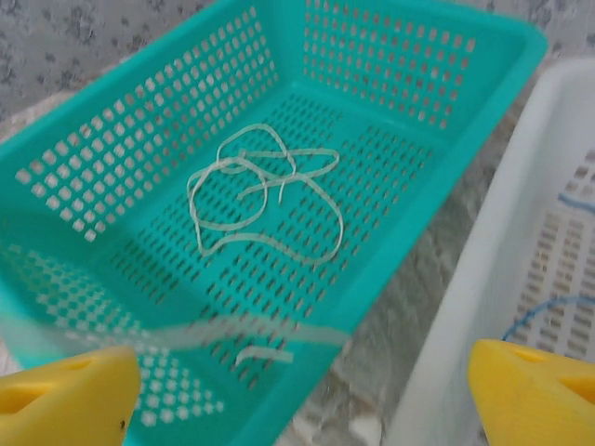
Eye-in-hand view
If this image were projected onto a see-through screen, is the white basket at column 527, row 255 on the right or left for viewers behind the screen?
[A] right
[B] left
B
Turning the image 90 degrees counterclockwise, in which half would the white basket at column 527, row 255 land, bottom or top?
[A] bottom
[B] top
B
